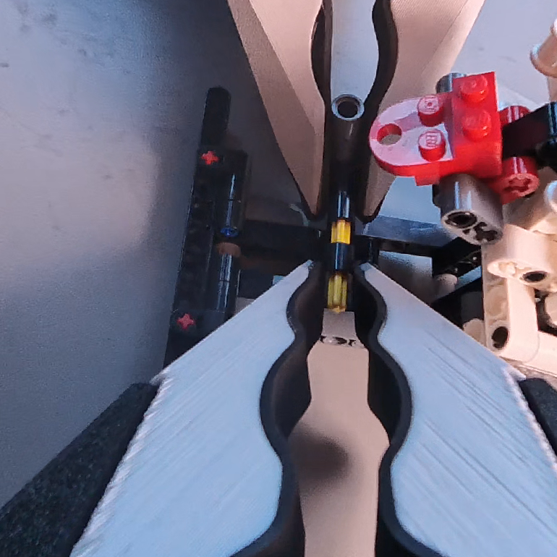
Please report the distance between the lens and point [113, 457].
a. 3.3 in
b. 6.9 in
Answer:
a
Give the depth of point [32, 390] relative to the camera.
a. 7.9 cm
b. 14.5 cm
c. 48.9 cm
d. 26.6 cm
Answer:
b
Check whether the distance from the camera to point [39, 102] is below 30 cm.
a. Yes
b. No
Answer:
a
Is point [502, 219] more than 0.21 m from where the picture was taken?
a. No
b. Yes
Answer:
a
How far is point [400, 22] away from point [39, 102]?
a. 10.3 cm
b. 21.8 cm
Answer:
a
